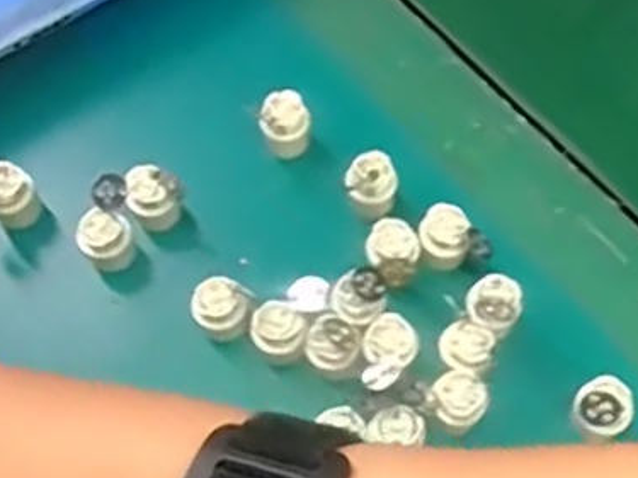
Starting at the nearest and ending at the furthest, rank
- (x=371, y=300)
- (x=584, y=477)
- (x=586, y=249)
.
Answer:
(x=584, y=477), (x=371, y=300), (x=586, y=249)

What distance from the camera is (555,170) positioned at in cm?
44.5

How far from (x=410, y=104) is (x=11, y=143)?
0.189m

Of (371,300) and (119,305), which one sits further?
(119,305)

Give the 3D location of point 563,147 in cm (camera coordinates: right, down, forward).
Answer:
(11.3, -4.2, 45.0)

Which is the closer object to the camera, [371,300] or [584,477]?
[584,477]

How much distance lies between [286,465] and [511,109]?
0.287 meters

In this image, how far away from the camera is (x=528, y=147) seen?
45.1 centimetres

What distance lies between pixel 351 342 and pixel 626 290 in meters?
0.126

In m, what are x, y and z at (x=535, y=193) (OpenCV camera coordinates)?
(0.098, -0.021, 0.443)

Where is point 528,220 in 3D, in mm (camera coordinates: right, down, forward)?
(95, -8, 440)

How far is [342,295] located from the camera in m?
0.389

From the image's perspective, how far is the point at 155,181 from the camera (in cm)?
40.9

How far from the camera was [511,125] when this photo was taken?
0.455 meters

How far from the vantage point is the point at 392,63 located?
46.6 centimetres

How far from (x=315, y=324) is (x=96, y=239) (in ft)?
0.324

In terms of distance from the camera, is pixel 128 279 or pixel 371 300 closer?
pixel 371 300

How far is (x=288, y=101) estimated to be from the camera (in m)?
0.432

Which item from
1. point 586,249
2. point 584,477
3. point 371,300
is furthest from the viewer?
point 586,249

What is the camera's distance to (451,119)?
0.457 m

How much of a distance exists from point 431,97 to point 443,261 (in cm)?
9.2

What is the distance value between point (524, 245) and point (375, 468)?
243 millimetres

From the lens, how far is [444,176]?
17.78 inches
